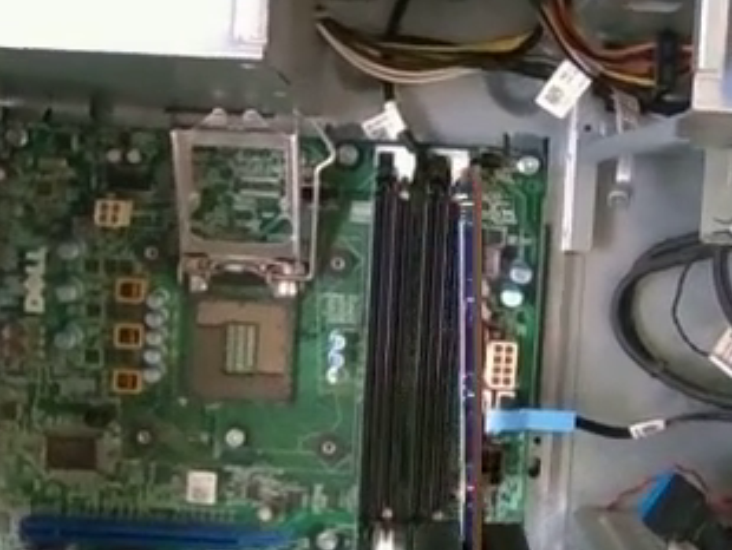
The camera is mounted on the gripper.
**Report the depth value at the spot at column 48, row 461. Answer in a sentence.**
Along the camera's viewing axis, the spot at column 48, row 461 is 38.5 cm out.

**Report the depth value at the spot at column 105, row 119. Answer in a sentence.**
Along the camera's viewing axis, the spot at column 105, row 119 is 37.9 cm out.

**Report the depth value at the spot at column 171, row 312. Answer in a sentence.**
Along the camera's viewing axis, the spot at column 171, row 312 is 37.9 cm out.

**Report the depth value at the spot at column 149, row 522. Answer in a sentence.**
Along the camera's viewing axis, the spot at column 149, row 522 is 38.6 cm out.

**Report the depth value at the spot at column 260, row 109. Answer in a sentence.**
Along the camera's viewing axis, the spot at column 260, row 109 is 34.2 cm out.

